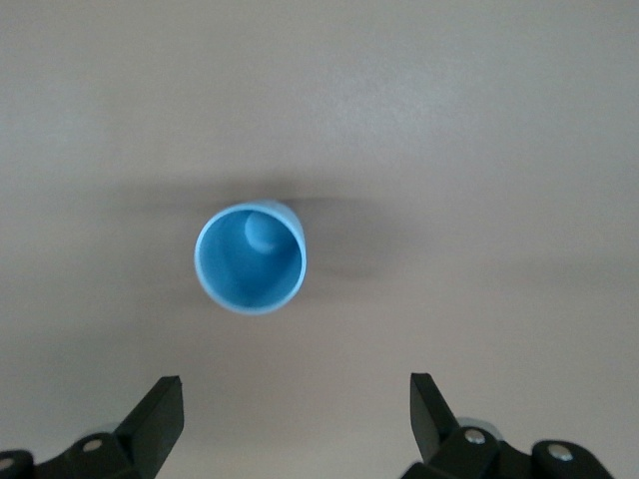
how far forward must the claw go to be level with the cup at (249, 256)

20.0 cm in the pointing direction.

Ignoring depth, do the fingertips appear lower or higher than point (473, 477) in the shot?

In the shot, the fingertips appear higher than point (473, 477).

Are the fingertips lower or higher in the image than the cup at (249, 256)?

In the image, the fingertips appear lower than the cup at (249, 256).

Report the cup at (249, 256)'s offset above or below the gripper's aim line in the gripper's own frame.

The gripper should go 2.2 cm up.

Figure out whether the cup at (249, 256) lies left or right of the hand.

It's left for the cup at (249, 256).

